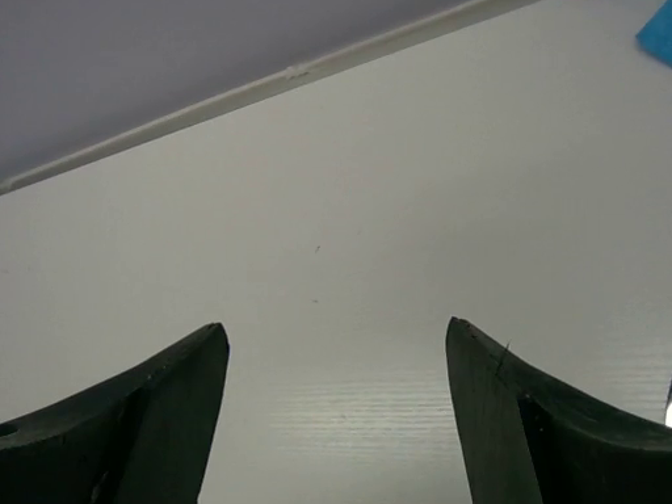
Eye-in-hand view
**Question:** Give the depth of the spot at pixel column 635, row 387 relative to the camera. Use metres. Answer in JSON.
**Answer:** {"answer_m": 0.328}

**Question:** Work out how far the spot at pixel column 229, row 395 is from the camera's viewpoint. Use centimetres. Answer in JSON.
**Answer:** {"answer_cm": 48.9}

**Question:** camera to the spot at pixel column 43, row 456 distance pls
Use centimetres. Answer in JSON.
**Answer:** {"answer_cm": 6.3}

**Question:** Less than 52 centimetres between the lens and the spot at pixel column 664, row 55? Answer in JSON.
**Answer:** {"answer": true}

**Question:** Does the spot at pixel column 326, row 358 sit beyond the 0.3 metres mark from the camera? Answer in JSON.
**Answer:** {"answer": true}

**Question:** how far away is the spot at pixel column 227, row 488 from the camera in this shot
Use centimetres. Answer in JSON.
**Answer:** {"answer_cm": 45.7}

